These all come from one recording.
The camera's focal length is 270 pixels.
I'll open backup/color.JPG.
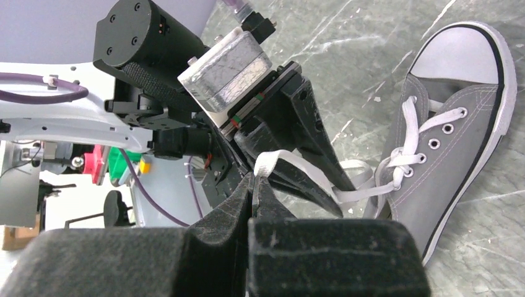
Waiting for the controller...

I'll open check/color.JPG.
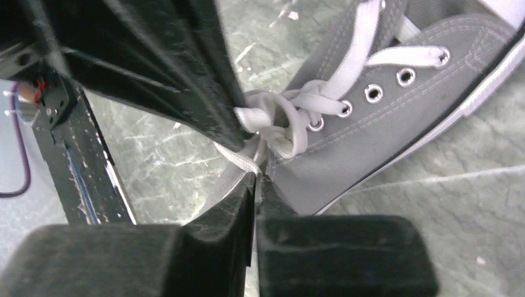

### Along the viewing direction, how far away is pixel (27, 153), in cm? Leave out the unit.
40.9

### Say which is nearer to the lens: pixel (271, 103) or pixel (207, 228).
pixel (207, 228)

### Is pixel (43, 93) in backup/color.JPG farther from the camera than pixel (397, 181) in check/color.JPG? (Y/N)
Y.

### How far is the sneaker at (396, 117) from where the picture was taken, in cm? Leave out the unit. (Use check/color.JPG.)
13.6

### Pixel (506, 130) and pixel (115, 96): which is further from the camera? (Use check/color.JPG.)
pixel (506, 130)

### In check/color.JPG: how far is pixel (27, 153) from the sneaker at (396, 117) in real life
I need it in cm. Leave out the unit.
51.5

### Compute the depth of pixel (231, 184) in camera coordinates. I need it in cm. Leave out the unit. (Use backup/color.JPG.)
53.5

